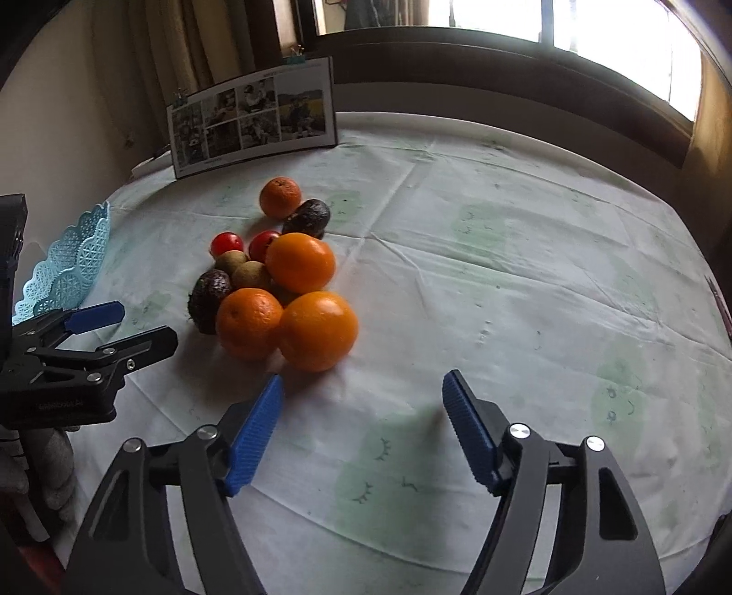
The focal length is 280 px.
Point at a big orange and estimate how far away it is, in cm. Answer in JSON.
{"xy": [319, 327], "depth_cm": 12.3}
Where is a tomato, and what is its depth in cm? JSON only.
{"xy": [227, 240], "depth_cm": 19.3}
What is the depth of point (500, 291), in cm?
16.4
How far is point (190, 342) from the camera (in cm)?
15.9
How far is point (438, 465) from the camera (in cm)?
10.5
